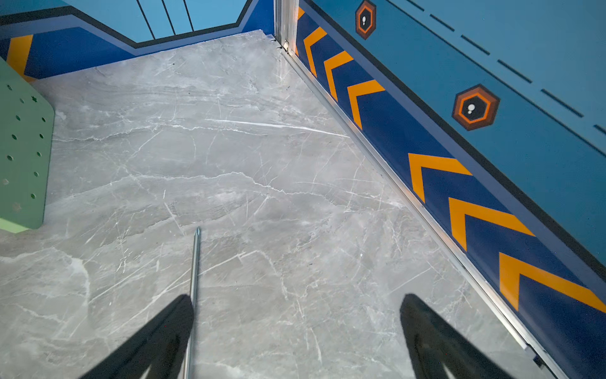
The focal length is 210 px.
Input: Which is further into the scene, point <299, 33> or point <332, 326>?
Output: It's point <299, 33>.
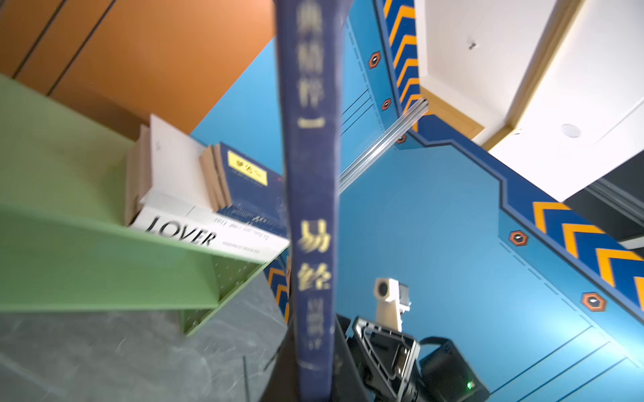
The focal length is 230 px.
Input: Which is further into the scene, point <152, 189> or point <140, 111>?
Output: It's point <140, 111>.
